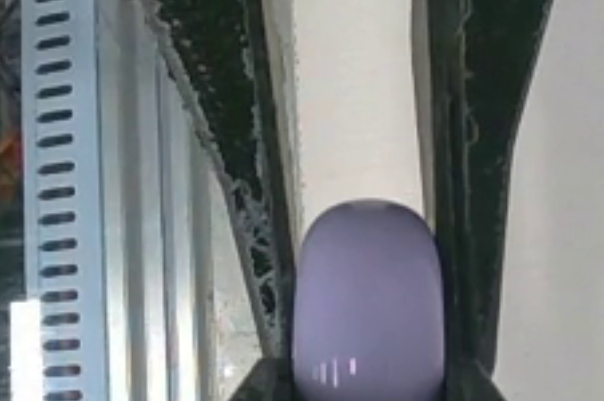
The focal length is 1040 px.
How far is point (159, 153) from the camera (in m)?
0.43
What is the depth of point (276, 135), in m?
0.14
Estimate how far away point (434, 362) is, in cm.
13.5
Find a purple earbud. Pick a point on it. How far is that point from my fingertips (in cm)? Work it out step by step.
Where the fingertips would meet: at (373, 379), depth ≈ 14.9 cm
Purple earbud: at (370, 287), depth ≈ 13.6 cm
Forward = object depth - fingertip depth = 13.6 - 14.9 = -1.3 cm
Right of the fingertips ≈ 0.0 cm
Down from the fingertips ≈ -1.4 cm
Total distance = sqrt(forward^2 + right^2 + down^2) = sqrt((-1.3)^2 + 0.0^2 + (-1.4)^2) = 1.9 cm
